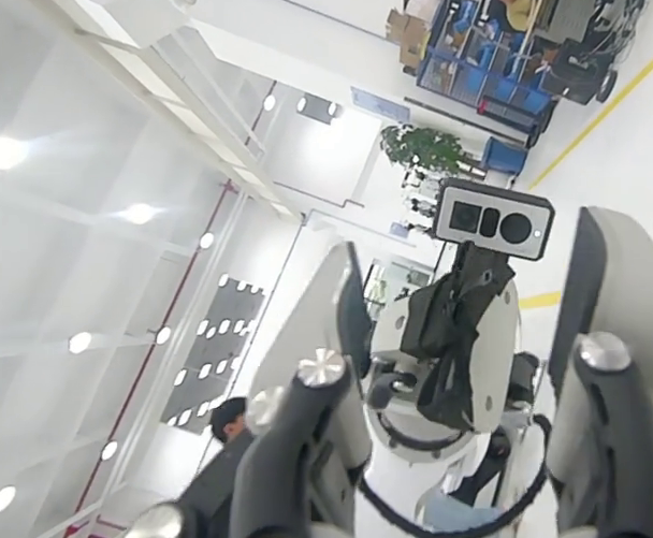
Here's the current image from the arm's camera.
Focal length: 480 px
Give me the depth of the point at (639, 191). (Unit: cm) roughly 210.1 centimeters
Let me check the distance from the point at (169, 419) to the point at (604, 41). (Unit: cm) roughly 761.7 centimeters
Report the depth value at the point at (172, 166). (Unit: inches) roughly 288.7 inches
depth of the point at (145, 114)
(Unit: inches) roughly 262.6 inches
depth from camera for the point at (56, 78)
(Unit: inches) roughly 221.2 inches
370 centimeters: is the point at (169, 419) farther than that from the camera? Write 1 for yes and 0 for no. 1
